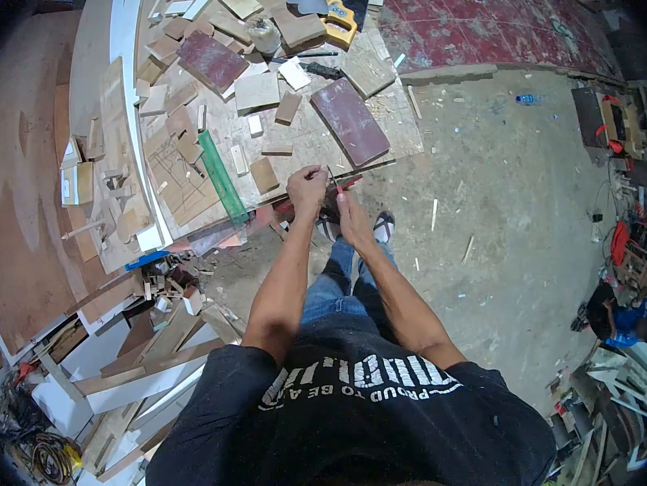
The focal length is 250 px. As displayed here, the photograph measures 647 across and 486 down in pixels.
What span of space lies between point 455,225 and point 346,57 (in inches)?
43.46

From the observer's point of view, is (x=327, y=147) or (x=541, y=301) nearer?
(x=327, y=147)

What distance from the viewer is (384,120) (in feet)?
1.665

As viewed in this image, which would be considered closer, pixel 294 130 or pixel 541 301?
pixel 294 130

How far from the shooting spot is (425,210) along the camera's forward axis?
1268 millimetres

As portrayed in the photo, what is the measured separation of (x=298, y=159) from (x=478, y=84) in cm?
123.2

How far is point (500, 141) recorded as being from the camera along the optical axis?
1096 mm

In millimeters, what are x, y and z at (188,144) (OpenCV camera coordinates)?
(-340, -251, 529)

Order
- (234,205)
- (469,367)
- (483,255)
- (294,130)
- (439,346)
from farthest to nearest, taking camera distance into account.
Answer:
(483,255) > (234,205) > (294,130) > (439,346) > (469,367)

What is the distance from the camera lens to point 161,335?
1.293 metres

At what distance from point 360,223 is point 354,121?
0.227 m

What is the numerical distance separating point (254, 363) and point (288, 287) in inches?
5.50

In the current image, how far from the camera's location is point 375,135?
0.501 m

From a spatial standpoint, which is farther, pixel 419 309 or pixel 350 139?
pixel 350 139

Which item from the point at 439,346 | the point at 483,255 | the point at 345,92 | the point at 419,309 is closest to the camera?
the point at 439,346

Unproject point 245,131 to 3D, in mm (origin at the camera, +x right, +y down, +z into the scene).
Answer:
(-187, -268, 534)

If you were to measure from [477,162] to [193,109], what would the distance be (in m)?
1.363

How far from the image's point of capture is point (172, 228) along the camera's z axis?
24.22 inches

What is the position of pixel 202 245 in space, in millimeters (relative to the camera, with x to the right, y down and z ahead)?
(-362, 5, 686)

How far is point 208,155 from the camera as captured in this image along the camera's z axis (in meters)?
0.548

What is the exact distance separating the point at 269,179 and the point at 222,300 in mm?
1241

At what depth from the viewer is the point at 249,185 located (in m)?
0.569

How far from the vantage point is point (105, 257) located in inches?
25.85
